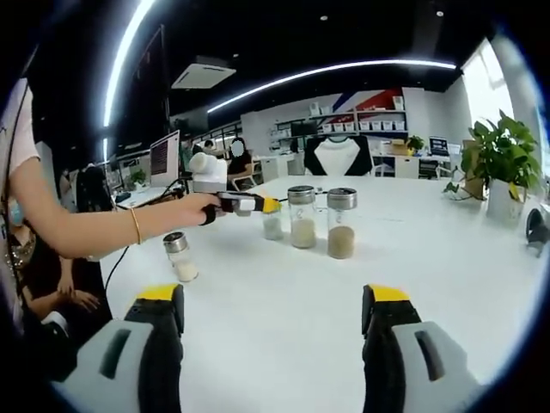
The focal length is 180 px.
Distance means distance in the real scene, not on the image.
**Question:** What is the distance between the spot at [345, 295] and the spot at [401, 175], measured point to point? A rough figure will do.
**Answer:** approximately 2.7 m

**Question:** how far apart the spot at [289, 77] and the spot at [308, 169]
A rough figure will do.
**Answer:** approximately 3.3 m

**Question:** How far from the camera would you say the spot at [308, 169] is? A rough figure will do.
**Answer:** approximately 1.2 m

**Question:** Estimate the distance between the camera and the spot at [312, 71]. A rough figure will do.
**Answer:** approximately 2.9 m

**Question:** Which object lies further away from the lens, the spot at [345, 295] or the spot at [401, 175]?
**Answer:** the spot at [401, 175]

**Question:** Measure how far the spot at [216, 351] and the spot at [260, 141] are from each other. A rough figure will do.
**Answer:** approximately 6.1 m

